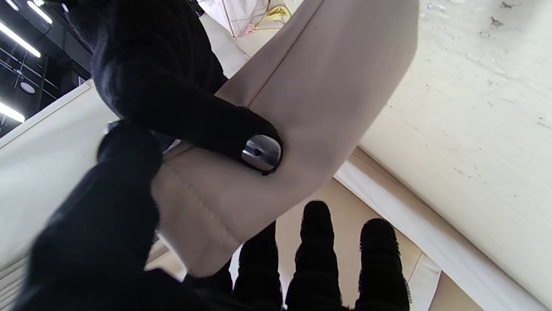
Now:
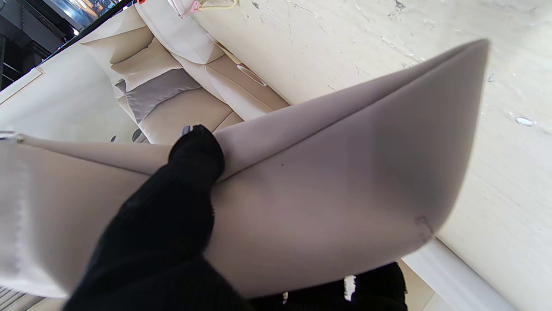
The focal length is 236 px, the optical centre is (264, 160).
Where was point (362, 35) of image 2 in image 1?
[440, 53]
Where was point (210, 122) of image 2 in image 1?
hidden
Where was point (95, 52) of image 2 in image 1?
hidden
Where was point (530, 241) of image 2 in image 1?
out of view
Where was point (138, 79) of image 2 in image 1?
hidden
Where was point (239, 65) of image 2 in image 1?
hidden
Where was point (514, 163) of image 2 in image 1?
out of view
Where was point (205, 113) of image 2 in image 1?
hidden
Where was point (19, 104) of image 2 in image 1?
[66, 116]
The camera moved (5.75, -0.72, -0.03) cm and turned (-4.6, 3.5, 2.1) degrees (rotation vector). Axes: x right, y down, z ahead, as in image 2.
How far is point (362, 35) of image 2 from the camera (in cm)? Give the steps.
Match in image 1: (440, 53)
Lens distortion: small
Without the rotation = (440, 53) rotated by (4.6, -3.5, -2.1) degrees = (421, 28)
Parallax in x = 421 - 362 = 59 px
Pixels from centre = 421 - 264 = 157 px
Depth = (focal length * move right - pixels from centre * move ahead) / parallax = (236 * 5.75 - 157 * (-0.03)) / 59 = (1357 - (-4.71)) / 59 = 1361.71 / 59 = 23.1 cm
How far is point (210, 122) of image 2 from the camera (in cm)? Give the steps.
Match in image 1: hidden, so can't triangulate
Depth: about 56.4 cm
